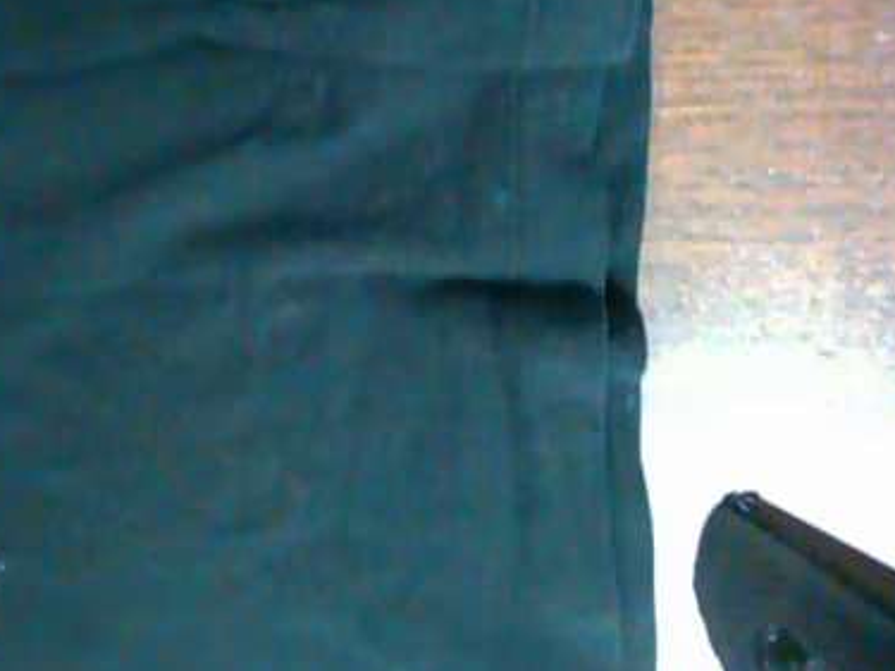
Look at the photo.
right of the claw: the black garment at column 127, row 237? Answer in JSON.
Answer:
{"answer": false}
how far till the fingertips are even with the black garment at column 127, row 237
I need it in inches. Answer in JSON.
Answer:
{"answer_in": 4.7}
